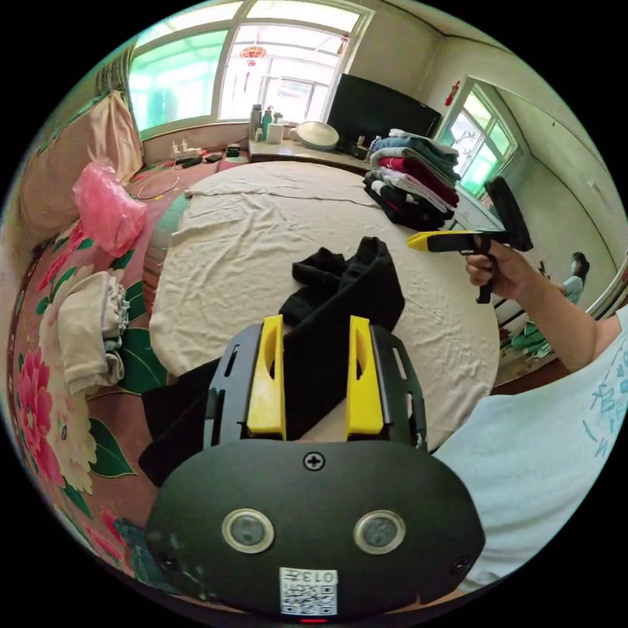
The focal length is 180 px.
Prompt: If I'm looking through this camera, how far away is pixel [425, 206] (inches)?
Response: Roughly 25.5 inches from the viewpoint.

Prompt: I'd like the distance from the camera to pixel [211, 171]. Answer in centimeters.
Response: 80.0 centimeters or so.

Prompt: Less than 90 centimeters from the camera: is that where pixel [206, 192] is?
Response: yes

